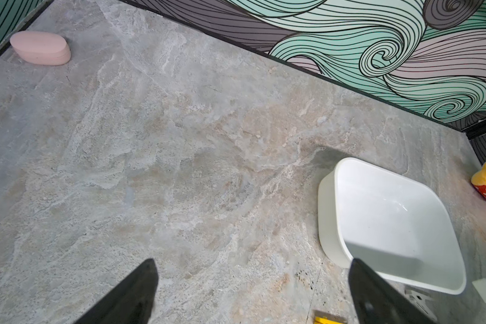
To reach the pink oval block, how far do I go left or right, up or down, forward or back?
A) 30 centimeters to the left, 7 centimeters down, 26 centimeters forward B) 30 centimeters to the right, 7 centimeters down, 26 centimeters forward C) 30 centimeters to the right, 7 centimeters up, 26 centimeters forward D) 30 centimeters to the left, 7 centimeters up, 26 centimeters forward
D
